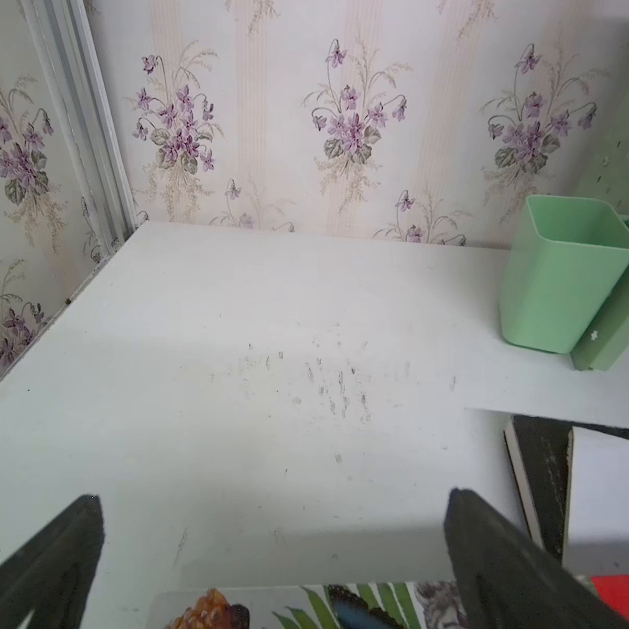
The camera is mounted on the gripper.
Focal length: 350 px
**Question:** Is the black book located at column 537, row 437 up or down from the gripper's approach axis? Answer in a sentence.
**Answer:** In the gripper frame, pointing straight at the black book located at column 537, row 437 requires the gripper to move down.

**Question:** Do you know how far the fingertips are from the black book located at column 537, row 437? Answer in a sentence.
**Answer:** From the fingertips, the distance to the black book located at column 537, row 437 comes to 21.9 cm.

